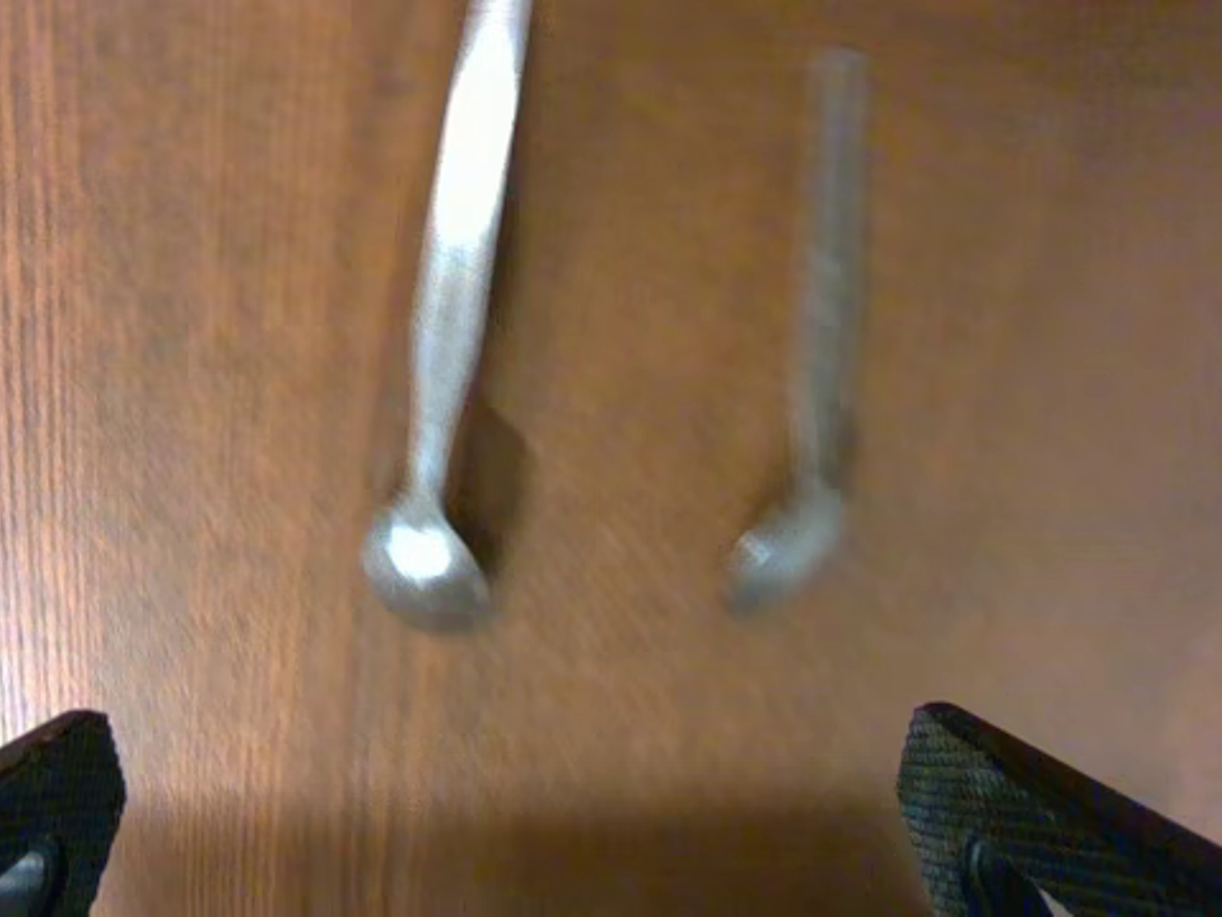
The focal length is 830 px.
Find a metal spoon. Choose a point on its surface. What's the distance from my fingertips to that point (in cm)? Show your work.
Where the fingertips would meet: at (508, 752), depth ≈ 9.5 cm
Metal spoon: at (787, 543), depth ≈ 19.5 cm
Ahead = object depth - fingertip depth = 19.5 - 9.5 = 10.0 cm
Right of the fingertips ≈ 6.5 cm
Down from the fingertips ≈ -1.4 cm
Distance = √(ahead² + right² + down²) = √(10.0² + 6.5² + (-1.4)²) = 12.0 cm
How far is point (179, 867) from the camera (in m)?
0.204
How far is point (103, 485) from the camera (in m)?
0.165
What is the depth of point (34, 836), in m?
0.079
